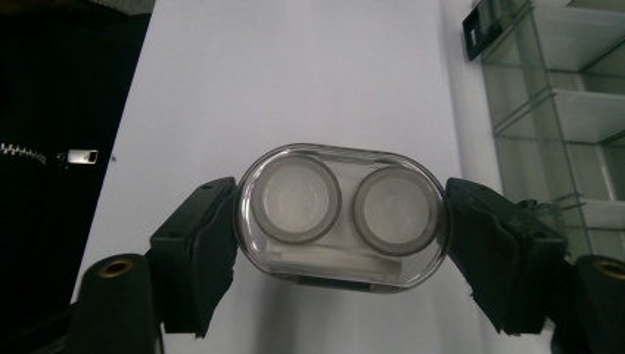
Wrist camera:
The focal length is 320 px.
Comparing how far the spot at pixel (x=126, y=241) and the spot at pixel (x=428, y=43) are from the camera, the farther is the spot at pixel (x=428, y=43).
In this image, the depth of the spot at pixel (x=258, y=155) is roughly 15.9 cm.
The straight-line distance between the spot at pixel (x=515, y=301) and the spot at pixel (x=521, y=67) is 13.2 cm.
The distance from the spot at pixel (x=126, y=241) to the spot at pixel (x=103, y=127) is 11.3 cm.
